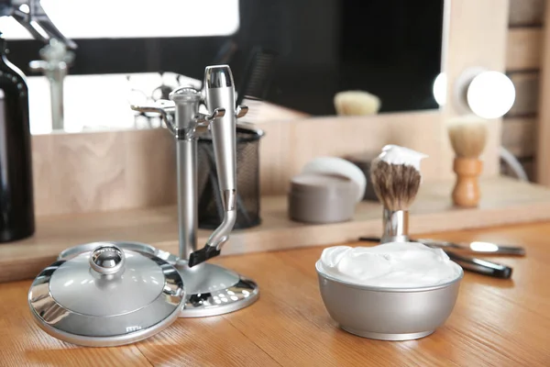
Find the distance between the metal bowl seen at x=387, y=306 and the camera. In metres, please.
The metal bowl seen at x=387, y=306 sits about 0.742m away.
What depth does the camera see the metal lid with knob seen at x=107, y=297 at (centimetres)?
It's 76.5cm away.
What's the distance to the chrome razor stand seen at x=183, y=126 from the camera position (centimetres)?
About 81.4cm from the camera.
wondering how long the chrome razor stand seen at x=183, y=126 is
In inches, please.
I'd guess 6.8in.
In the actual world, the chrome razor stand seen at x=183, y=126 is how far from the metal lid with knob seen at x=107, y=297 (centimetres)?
Close to 13.3cm.
